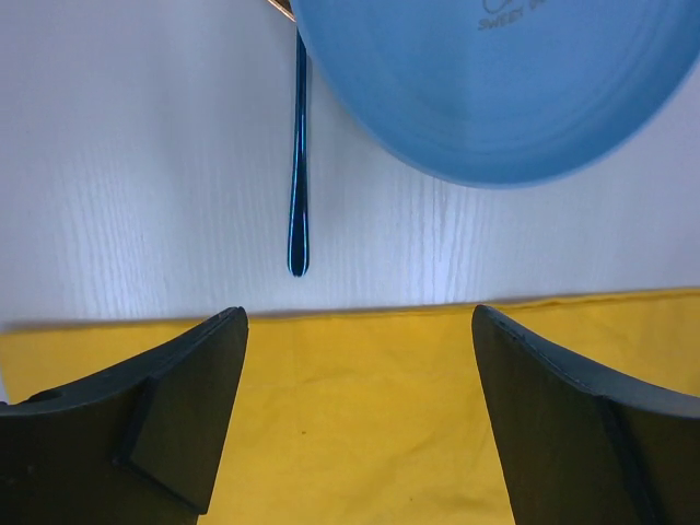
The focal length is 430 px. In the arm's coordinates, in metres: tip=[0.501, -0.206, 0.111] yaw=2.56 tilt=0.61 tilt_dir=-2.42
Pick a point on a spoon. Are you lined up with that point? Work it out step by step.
Spoon: pixel (298, 240)
Spot straight below the gripper: (332, 255)
Error right in the image ≈ -0.017 m
Error up in the image ≈ 0.009 m
Image right, in the arm's axes = (cos(yaw), sin(yaw)) = (cos(2.56), sin(2.56)) = (-0.836, 0.549)
Image up, in the arm's axes = (-sin(yaw), cos(yaw)) = (-0.549, -0.836)
Move = error right × image right + error up × image up = -0.017 × (-0.836, 0.549) + 0.009 × (-0.549, -0.836) = (0.009, -0.017) m
Target = tip + move = (0.501, -0.206) + (0.009, -0.017) = (0.510, -0.223) m
Distance to move = √(0.009² + (-0.017)²) = 0.019 m
Lined up (within 0.02 m)? 0.019 < 0.02, so yes
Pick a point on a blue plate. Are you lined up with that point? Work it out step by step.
Blue plate: pixel (482, 92)
Spot straight below the gripper: (332, 255)
Error right in the image ≈ 0.076 m
Error up in the image ≈ 0.081 m
Image right, in the arm's axes = (cos(yaw), sin(yaw)) = (cos(2.56), sin(2.56)) = (-0.836, 0.549)
Image up, in the arm's axes = (-sin(yaw), cos(yaw)) = (-0.549, -0.836)
Move = error right × image right + error up × image up = 0.076 × (-0.836, 0.549) + 0.081 × (-0.549, -0.836) = (-0.108, -0.026) m
Target = tip + move = (0.501, -0.206) + (-0.108, -0.026) = (0.393, -0.232) m
Distance to move = √((-0.108)² + (-0.026)²) = 0.111 m
Lined up (within 0.02 m)? 0.111 ≥ 0.02, so no
